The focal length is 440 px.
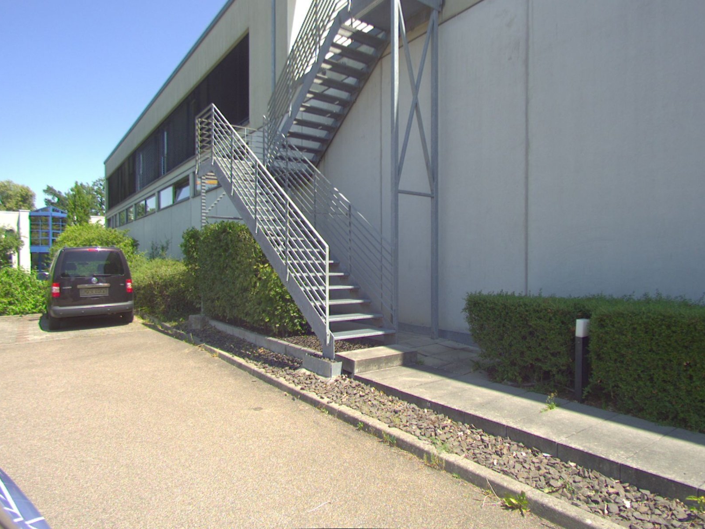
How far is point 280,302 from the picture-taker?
6.90 m

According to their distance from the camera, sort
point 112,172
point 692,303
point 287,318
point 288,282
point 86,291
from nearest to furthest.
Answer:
point 692,303
point 288,282
point 287,318
point 86,291
point 112,172

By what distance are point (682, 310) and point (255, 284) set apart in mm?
5290

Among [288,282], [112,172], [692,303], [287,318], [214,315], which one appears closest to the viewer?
[692,303]

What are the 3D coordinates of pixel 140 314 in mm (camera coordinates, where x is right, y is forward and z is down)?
(-5865, 12088, 1326)

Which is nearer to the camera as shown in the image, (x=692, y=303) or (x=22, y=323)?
(x=692, y=303)

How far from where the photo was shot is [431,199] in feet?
22.8

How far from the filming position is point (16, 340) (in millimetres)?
8789

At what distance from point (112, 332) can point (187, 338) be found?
2534mm

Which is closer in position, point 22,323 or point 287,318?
point 287,318

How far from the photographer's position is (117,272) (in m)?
10.4

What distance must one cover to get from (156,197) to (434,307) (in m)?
18.9

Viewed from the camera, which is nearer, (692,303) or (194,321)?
(692,303)

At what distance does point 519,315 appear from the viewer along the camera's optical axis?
4367 millimetres

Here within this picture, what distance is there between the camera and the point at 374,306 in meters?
6.17

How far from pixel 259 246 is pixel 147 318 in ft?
20.0

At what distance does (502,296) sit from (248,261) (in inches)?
151

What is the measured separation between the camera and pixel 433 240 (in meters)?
6.92

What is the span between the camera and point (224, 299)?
778 cm

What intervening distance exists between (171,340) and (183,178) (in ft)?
35.6

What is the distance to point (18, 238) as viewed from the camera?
1941 inches

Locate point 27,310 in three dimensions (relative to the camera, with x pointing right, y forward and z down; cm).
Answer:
(-933, 1255, 127)

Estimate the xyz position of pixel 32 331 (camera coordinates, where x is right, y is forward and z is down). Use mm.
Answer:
(-7336, 10003, 1490)
